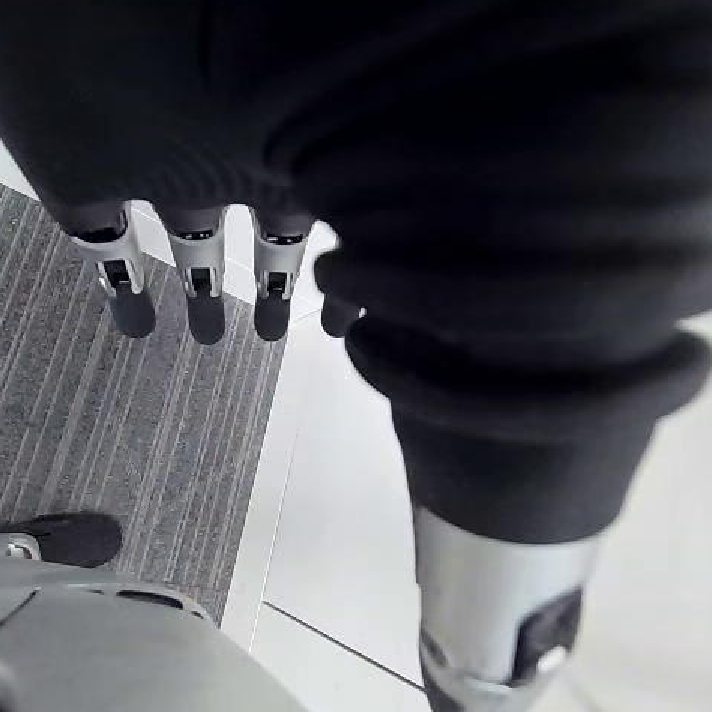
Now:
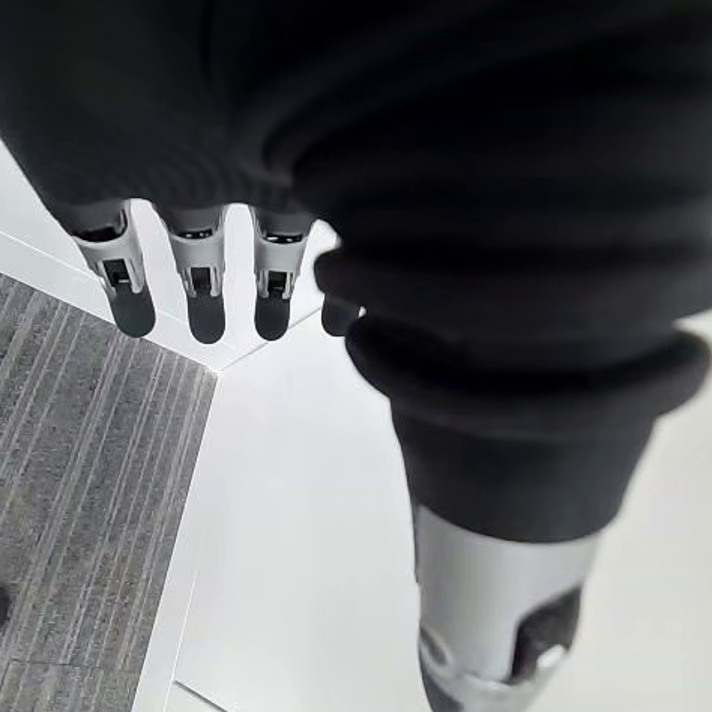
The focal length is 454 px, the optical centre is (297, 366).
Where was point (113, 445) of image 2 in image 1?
[199, 395]
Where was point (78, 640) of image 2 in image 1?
[178, 563]
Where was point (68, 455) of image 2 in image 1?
[162, 404]
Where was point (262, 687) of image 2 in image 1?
[353, 612]
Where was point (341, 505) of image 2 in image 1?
hidden
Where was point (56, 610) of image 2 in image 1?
[159, 538]
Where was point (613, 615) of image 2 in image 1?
out of view
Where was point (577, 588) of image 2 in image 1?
on the gripper
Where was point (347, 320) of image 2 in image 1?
on the gripper
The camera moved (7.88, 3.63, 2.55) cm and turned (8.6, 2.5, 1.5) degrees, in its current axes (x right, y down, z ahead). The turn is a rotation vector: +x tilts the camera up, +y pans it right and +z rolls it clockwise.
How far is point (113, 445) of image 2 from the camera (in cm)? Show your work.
Same point in image 1: (199, 395)
Lens distortion: small
With the camera's turn undone = (199, 395) rotated by (-8.6, -2.5, -1.5) degrees = (177, 468)
Parallax in x = 177 − 113 = 64 px
Pixels from centre = 177 − 297 = -120 px
Depth = (focal length × move right − pixels from centre × move ahead) ÷ parallax = (454 × 7.88 − (-120) × 2.55) ÷ 64 = (3577.52 − (-306)) ÷ 64 = 3883.52 ÷ 64 = 60.7 cm
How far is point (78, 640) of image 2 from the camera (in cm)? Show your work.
Same point in image 1: (178, 563)
Lens distortion: small
With the camera's turn undone = (178, 563) rotated by (-8.6, -2.5, -1.5) degrees = (152, 657)
Parallax in x = 152 − 78 = 74 px
Pixels from centre = 152 − 297 = -145 px
Depth = (focal length × move right − pixels from centre × move ahead) ÷ parallax = (454 × 7.88 − (-145) × 2.55) ÷ 74 = (3577.52 − (-369.75)) ÷ 74 = 3947.27 ÷ 74 = 53.3 cm
